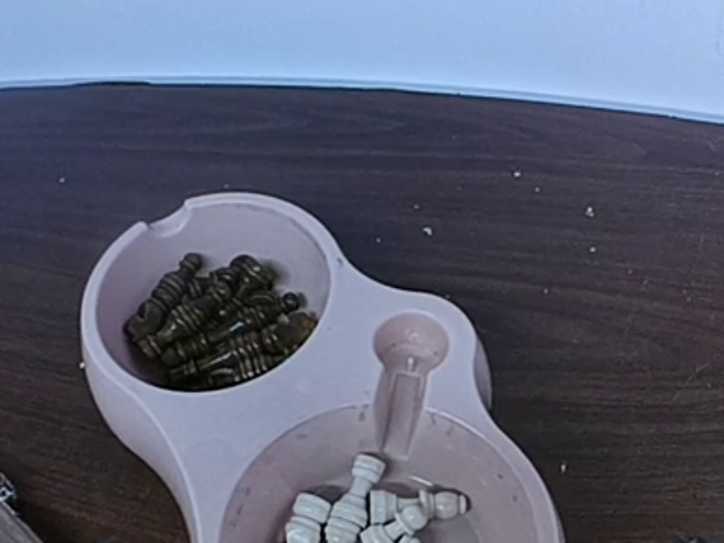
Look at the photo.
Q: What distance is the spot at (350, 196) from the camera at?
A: Estimated at 42.3 cm.
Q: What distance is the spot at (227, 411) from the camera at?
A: Estimated at 26.0 cm.
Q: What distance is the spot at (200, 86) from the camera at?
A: Estimated at 52.5 cm.
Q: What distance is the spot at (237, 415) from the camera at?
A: Estimated at 25.9 cm.
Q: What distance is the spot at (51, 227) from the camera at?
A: Estimated at 41.2 cm.
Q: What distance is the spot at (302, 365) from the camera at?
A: Estimated at 27.5 cm.
